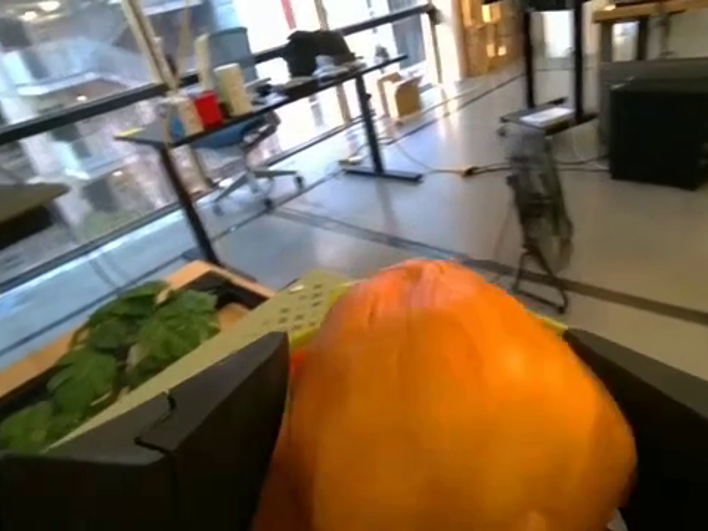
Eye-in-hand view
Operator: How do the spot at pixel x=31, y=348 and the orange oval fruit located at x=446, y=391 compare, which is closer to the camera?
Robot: That's the orange oval fruit located at x=446, y=391.
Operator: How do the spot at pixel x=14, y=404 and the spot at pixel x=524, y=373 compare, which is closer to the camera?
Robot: That's the spot at pixel x=524, y=373.
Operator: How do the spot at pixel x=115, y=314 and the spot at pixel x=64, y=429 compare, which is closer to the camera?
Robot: That's the spot at pixel x=64, y=429.
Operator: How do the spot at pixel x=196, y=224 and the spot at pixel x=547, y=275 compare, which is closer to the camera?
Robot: That's the spot at pixel x=547, y=275.
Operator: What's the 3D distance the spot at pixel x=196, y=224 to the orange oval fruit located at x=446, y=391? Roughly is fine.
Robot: It's about 274 centimeters.
